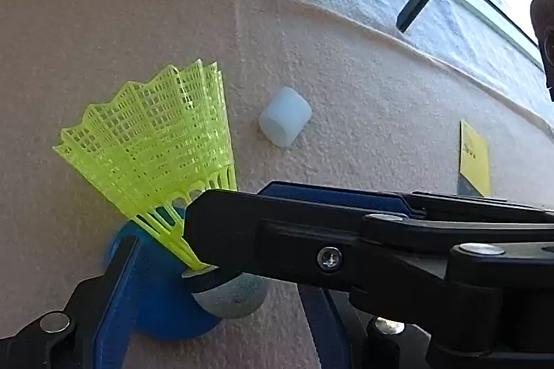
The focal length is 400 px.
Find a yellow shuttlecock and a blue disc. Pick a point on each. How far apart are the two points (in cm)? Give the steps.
Yellow shuttlecock: at (153, 147), depth ~ 10.9 cm
Blue disc: at (171, 314), depth ~ 12.3 cm
Offset in the image plane ~ 5.6 cm
Depth offset = 12.3 - 10.9 = 1.4 cm
Straight-line distance = sqrt(offset in the image plane**2 + depth offset**2) = sqrt(5.6**2 + 1.4**2) = 5.8 cm
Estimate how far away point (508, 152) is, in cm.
34.5
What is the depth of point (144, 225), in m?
0.120
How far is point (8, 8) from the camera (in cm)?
16.9
